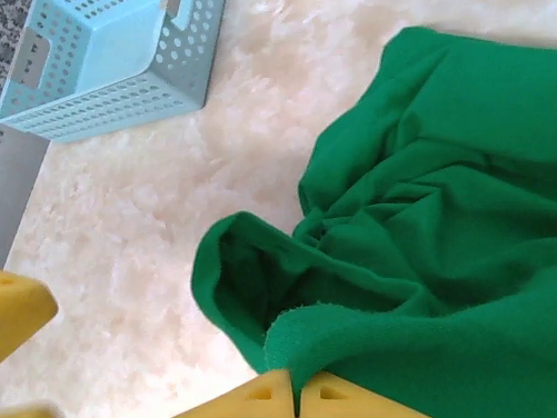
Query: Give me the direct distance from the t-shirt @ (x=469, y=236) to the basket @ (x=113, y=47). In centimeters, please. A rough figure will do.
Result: 55
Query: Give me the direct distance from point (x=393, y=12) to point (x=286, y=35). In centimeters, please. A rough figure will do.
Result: 11
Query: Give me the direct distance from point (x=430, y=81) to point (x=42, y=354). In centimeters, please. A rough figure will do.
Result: 48
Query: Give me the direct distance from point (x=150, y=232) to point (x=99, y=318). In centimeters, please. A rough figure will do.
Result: 10
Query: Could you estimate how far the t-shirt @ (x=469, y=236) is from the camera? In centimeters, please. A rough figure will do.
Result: 25
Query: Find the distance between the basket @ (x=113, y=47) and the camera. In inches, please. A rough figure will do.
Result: 24
